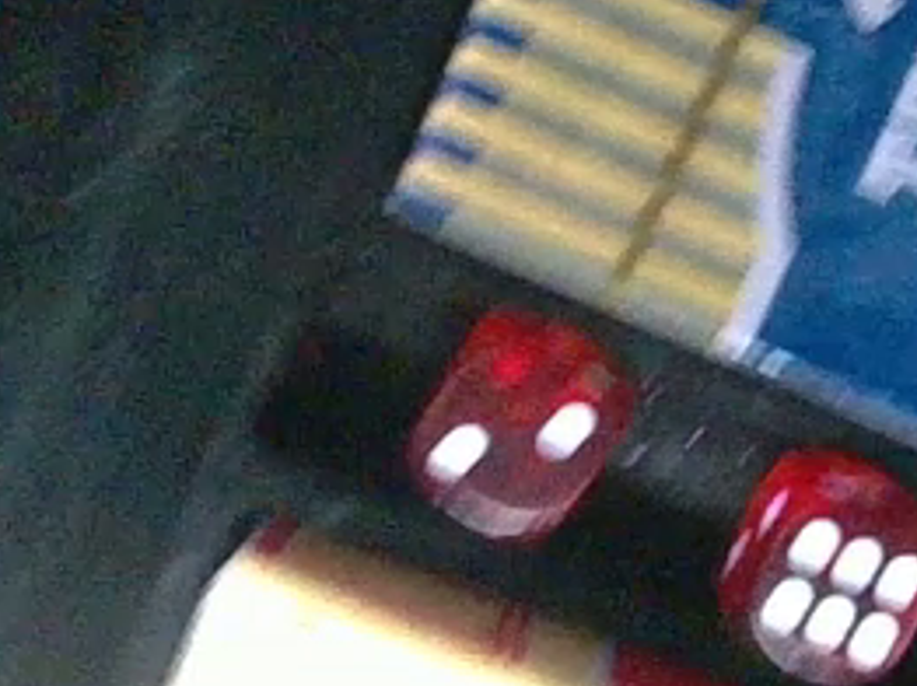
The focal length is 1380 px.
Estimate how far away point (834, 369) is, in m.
0.118
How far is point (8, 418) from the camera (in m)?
0.135
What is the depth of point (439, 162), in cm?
11.5
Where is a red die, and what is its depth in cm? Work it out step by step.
Position in the image: (831, 572)
Edge pixels: (783, 665), (880, 471)
Apparent size = √((880 − 783)² + (665 − 471)²) = 217 px
True size ≈ 2.0 cm
Depth = focal length × true size ÷ apparent size = 1380 × 2.0 ÷ 217 = 12.7 cm
